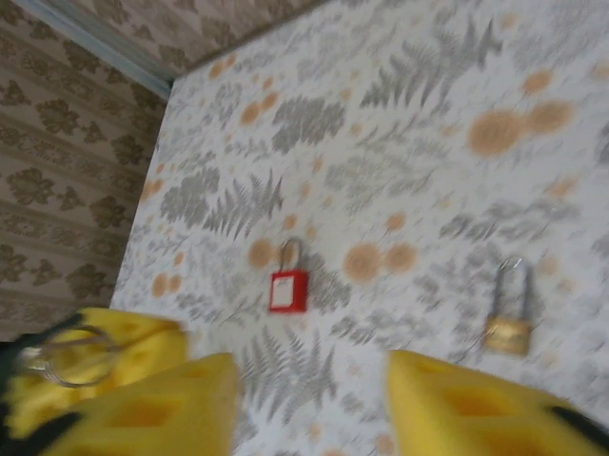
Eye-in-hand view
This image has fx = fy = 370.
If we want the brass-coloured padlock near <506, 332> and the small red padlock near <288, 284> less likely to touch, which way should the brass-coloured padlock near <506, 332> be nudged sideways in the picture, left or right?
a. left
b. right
b
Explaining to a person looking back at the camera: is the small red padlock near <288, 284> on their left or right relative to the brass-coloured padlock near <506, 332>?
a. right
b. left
a
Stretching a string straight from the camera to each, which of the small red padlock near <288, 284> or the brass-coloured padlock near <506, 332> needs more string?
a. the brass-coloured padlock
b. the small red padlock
b
